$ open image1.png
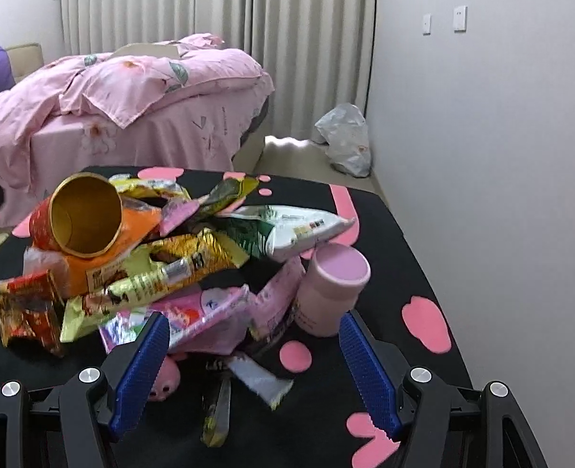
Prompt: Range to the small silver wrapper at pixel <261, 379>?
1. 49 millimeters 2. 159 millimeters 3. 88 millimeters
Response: 2

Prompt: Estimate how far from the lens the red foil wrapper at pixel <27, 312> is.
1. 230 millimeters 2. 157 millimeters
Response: 2

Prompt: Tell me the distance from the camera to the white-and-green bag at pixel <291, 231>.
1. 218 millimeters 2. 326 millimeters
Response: 1

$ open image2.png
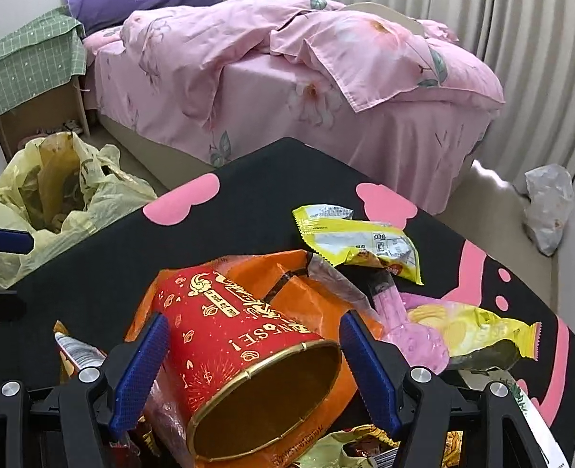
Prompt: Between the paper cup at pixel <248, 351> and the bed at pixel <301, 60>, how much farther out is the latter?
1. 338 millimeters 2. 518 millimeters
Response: 1

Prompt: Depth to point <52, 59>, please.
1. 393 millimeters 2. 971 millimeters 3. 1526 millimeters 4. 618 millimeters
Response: 2

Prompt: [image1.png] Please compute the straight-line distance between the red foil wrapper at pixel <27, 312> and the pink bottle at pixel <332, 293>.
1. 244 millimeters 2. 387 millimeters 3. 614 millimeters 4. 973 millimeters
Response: 1

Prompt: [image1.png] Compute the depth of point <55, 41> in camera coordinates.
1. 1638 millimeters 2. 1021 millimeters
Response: 1

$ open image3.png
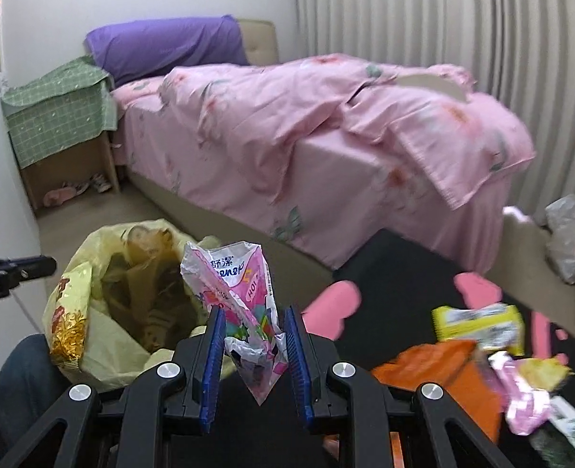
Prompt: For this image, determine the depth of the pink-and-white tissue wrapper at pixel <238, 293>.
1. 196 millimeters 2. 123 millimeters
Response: 2

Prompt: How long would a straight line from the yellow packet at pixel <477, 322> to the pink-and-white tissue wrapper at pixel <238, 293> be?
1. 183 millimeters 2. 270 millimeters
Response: 2

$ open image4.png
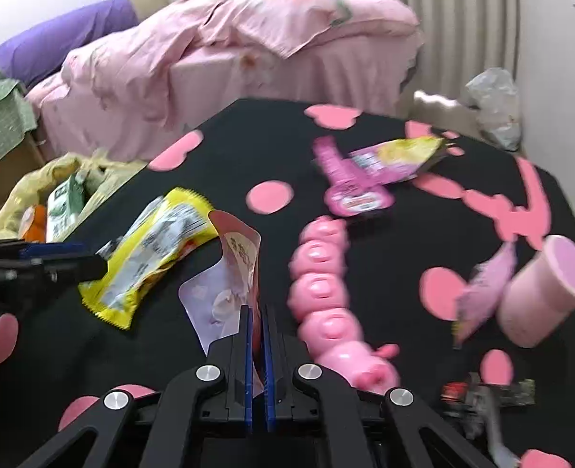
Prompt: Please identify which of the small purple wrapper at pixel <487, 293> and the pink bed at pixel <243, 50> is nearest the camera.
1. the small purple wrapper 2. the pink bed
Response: 1

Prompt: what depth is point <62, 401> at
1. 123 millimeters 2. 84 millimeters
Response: 1

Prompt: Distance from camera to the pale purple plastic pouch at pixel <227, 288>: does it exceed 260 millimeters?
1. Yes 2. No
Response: 2

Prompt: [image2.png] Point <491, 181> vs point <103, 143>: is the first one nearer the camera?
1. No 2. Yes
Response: 1

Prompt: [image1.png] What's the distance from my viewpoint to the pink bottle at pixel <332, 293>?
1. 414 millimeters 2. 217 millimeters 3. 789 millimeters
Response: 2

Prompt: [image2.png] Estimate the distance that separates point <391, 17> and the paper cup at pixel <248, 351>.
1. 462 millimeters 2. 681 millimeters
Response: 2

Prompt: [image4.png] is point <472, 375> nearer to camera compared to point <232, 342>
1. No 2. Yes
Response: 1

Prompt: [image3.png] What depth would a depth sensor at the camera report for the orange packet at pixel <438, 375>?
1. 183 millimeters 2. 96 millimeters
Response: 1

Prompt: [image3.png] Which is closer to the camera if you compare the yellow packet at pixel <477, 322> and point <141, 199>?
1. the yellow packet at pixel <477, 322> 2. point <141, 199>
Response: 1

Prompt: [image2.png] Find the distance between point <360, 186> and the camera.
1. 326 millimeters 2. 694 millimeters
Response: 1

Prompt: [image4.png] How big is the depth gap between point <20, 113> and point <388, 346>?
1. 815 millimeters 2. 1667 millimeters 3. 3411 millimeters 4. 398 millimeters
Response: 1

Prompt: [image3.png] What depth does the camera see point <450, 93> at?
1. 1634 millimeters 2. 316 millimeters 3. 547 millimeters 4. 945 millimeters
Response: 3

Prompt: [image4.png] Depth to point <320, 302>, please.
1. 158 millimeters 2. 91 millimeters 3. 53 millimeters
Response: 1

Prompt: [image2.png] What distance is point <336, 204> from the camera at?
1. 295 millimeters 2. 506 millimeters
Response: 1

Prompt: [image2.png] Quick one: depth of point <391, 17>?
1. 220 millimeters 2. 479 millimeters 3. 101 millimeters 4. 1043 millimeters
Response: 2

